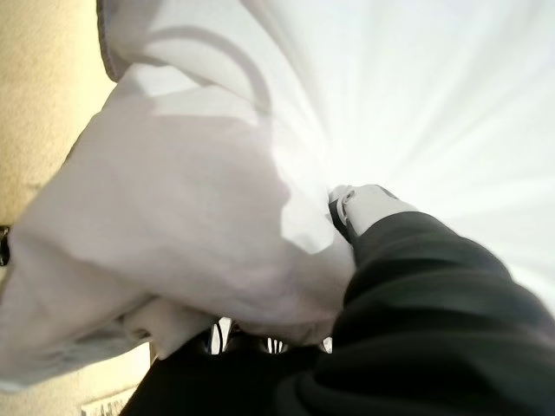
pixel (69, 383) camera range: 14.1 in
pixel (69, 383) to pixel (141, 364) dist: 3.5 in
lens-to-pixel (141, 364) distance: 15.6 in
